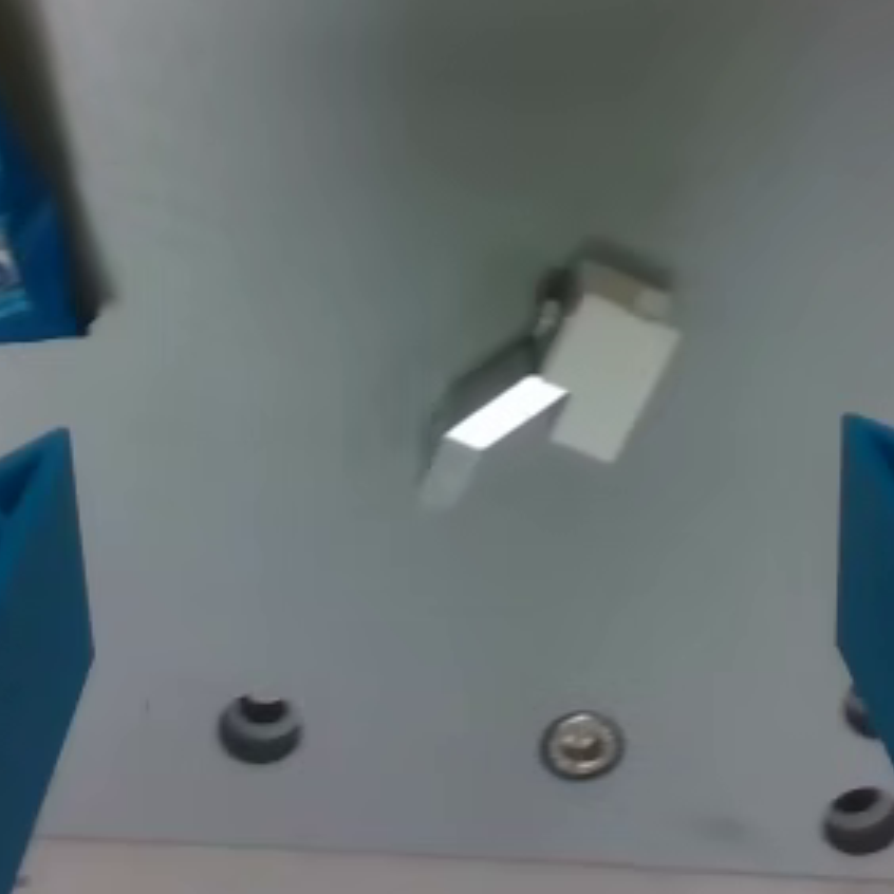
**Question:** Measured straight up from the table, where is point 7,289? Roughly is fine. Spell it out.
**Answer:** two centimetres

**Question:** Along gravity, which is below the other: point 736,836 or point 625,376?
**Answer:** point 736,836

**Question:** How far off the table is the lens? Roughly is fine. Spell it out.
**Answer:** thirty-five centimetres

